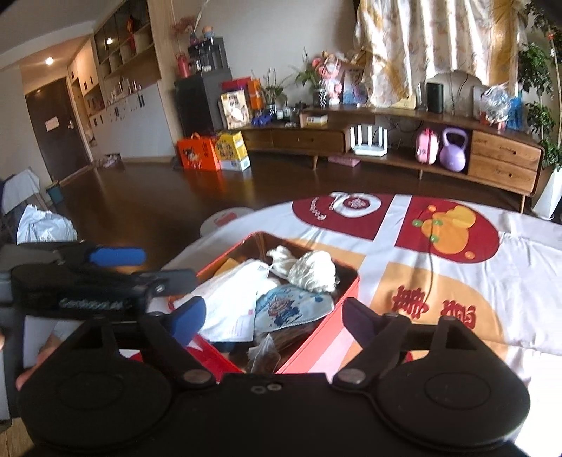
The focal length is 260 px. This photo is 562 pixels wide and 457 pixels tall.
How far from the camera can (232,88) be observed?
6.623ft

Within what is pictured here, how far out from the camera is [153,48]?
203.6 cm

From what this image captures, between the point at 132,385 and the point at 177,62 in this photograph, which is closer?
the point at 132,385

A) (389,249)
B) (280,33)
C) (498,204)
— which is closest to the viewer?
(389,249)

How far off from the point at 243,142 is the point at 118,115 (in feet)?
7.621

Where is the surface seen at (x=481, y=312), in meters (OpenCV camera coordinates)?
(0.289, 0.102, 0.274)

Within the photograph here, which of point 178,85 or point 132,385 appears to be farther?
point 178,85

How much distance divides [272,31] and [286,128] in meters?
0.912

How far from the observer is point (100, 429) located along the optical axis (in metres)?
0.032

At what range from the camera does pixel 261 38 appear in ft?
5.684

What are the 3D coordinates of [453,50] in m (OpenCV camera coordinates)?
(1.079, -1.151, 0.984)

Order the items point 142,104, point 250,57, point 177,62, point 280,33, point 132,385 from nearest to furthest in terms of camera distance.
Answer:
point 132,385 < point 280,33 < point 250,57 < point 177,62 < point 142,104

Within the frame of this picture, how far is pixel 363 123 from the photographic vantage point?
5.304 feet

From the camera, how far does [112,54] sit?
237.0cm

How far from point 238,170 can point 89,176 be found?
3.171 metres

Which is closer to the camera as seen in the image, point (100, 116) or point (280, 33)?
point (280, 33)

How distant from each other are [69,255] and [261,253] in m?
0.300

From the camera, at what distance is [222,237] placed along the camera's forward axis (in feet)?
1.701

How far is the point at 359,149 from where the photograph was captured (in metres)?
1.684

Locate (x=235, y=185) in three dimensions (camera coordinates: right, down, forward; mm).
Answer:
(-308, -410, 1943)

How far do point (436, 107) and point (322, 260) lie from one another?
1.691m

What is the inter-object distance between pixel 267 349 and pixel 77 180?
4.877m

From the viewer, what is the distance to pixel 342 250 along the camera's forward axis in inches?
17.07
